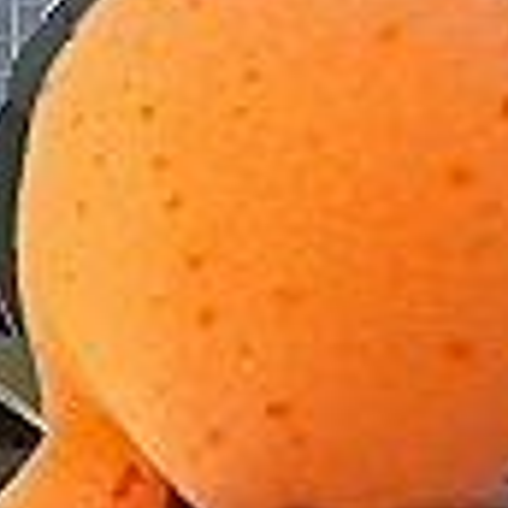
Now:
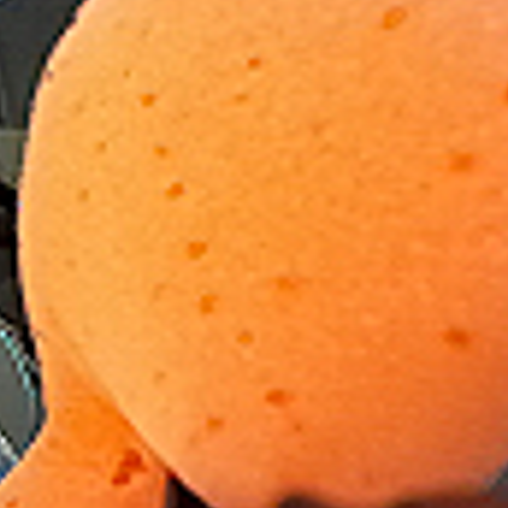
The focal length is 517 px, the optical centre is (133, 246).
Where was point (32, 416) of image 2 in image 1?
out of view
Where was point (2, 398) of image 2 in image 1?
out of view
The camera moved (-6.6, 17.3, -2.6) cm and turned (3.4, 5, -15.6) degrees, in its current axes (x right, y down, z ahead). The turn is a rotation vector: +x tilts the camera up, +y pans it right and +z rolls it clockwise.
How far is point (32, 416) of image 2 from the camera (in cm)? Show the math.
Match in image 1: out of view, so can't triangulate
Depth ≈ 51.4 cm
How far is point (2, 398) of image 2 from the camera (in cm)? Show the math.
Match in image 1: out of view, so can't triangulate
Depth ≈ 53.4 cm
